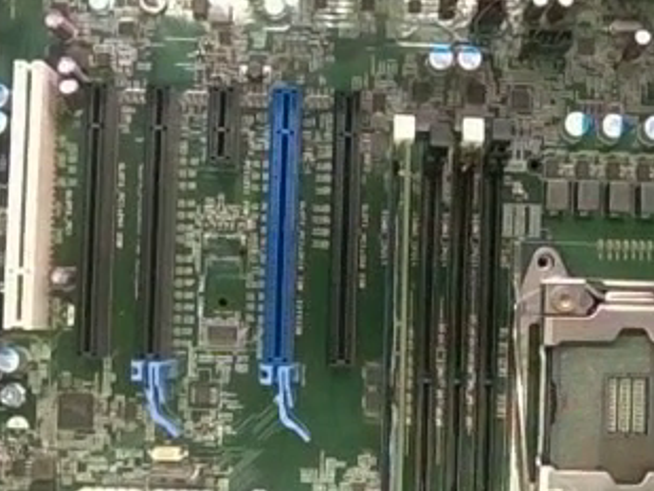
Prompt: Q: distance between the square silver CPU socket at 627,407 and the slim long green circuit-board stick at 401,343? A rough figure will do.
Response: It's about 8 centimetres.

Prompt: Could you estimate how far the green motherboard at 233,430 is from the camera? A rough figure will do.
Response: I'd say 27 centimetres.

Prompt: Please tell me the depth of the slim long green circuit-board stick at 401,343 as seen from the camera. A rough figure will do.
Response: Roughly 27 centimetres from the viewpoint.

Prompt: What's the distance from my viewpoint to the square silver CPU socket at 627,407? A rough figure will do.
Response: I'd say 27 centimetres.

